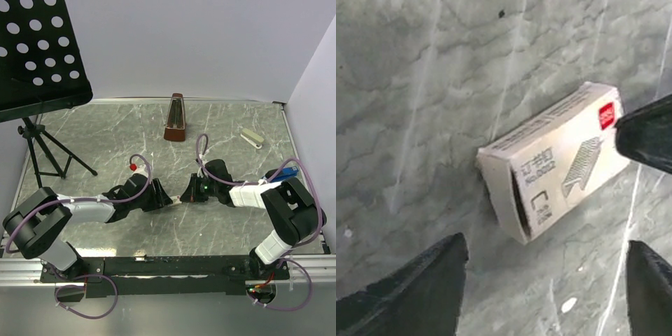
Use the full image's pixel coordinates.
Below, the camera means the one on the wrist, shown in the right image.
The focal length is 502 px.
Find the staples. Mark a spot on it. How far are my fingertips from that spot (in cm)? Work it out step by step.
Where the fingertips would meet: pixel (544, 249), depth ≈ 14.9 cm
Staples: pixel (554, 160), depth ≈ 16.5 cm
Forward = object depth - fingertip depth = 16.5 - 14.9 = 1.6 cm
Right of the fingertips ≈ 0.3 cm
Down from the fingertips ≈ -2.7 cm
Straight-line distance = √(forward² + right² + down²) = √(1.6² + 0.3² + (-2.7)²) = 3.2 cm
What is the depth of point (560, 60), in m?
0.176
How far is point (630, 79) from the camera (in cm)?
20.1
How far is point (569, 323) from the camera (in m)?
0.208
